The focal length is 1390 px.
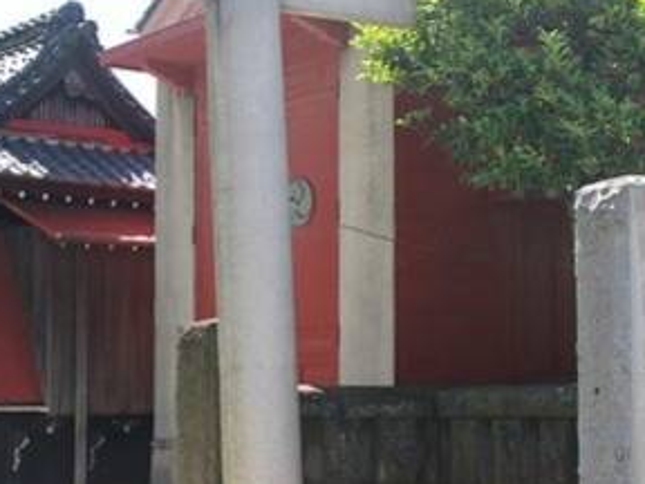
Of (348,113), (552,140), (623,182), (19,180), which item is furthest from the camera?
(19,180)

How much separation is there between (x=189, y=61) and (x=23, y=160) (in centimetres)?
280

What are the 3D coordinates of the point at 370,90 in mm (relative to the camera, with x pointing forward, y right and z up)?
(14048, 477, 1512)

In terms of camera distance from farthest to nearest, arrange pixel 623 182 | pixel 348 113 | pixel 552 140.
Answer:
1. pixel 348 113
2. pixel 552 140
3. pixel 623 182

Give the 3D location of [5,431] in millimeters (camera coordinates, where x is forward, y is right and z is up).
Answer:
(18177, -4191, -2504)

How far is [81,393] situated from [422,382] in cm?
571

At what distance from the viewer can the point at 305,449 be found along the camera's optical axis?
1138cm

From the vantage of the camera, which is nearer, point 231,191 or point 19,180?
point 231,191

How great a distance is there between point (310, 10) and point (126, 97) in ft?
33.7

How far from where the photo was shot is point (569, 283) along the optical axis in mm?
15208

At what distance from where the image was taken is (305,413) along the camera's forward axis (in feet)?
37.3

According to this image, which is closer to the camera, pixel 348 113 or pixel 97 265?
pixel 348 113

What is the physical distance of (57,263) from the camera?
60.7 feet

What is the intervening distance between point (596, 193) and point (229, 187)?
8.80 ft

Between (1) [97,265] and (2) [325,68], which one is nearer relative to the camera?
(2) [325,68]

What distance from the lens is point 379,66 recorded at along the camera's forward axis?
1178 centimetres

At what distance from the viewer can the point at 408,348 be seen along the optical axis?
14.1 metres

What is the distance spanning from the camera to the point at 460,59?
10934 mm

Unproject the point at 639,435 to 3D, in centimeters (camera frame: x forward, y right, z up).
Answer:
(832, 186, -114)

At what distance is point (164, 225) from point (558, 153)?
24.8ft

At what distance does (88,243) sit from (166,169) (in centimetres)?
141

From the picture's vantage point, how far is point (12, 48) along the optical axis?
70.9 feet

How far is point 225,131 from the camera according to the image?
33.0 ft
